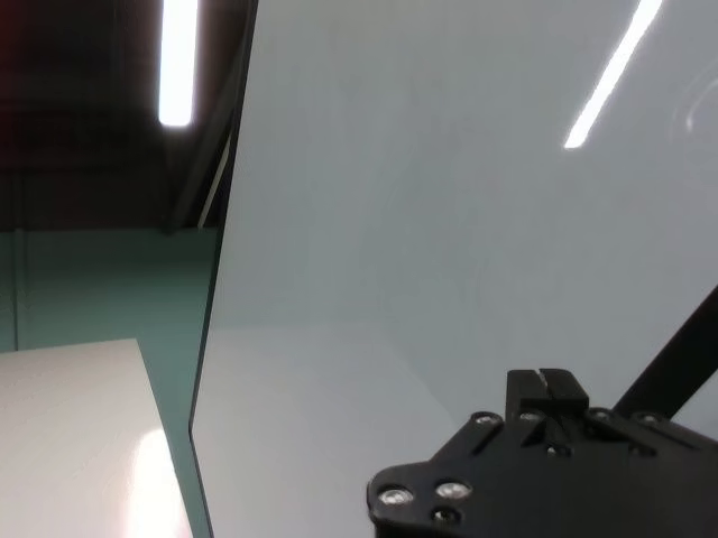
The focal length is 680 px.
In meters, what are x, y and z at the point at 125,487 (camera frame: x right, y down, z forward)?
(-0.494, 0.421, 1.382)

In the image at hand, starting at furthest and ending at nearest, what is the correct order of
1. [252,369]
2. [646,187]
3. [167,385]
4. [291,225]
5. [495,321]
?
[167,385] > [252,369] > [291,225] > [495,321] > [646,187]

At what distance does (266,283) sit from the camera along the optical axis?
0.576 meters

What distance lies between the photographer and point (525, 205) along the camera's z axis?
0.258 meters

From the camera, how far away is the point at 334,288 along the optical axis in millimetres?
435

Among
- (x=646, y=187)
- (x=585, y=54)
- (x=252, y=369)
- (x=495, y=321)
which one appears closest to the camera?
(x=646, y=187)

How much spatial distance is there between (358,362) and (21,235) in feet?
6.581

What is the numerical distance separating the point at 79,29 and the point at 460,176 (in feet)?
6.831

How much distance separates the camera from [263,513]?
618 millimetres

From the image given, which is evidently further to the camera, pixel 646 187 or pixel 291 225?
pixel 291 225

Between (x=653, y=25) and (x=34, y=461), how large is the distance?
4.932 feet

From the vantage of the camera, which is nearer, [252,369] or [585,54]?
[585,54]

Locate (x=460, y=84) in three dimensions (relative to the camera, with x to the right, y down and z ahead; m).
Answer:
(0.039, -0.083, 0.293)

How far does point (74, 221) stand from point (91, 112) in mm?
354

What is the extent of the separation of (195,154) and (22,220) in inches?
23.23

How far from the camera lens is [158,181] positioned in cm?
238.1

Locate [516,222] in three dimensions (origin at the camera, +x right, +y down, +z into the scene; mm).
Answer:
(57, -22, 263)

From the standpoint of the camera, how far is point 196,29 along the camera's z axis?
5.714ft

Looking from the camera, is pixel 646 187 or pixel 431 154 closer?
pixel 646 187

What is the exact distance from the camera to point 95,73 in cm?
213.8

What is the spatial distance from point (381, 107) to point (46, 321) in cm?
175.0

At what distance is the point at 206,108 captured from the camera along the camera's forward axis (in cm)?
215.9

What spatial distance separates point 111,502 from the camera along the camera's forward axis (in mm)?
1343
